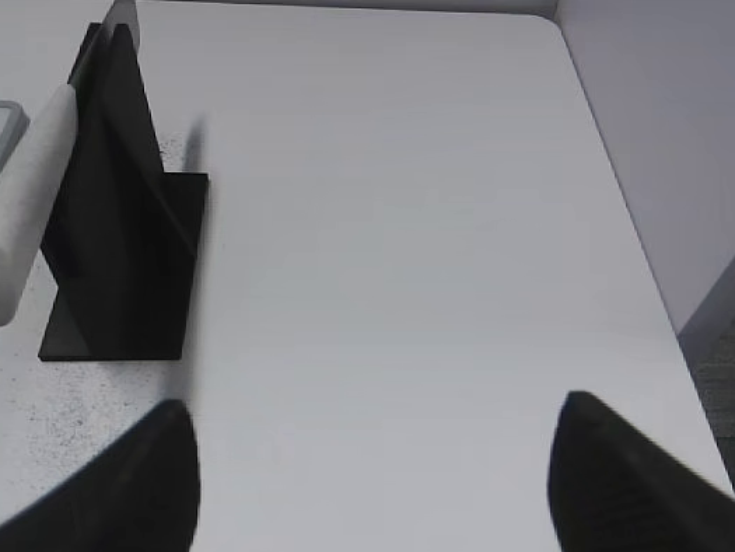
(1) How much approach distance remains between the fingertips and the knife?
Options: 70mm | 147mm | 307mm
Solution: 147mm
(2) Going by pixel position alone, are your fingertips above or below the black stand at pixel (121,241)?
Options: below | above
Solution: below
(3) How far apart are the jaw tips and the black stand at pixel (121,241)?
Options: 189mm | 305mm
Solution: 305mm
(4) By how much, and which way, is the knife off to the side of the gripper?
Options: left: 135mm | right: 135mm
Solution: left: 135mm
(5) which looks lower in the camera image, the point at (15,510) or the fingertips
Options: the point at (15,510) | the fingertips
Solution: the point at (15,510)
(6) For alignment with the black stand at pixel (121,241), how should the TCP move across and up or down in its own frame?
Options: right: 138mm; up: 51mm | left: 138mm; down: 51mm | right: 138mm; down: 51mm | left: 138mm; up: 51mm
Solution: left: 138mm; down: 51mm
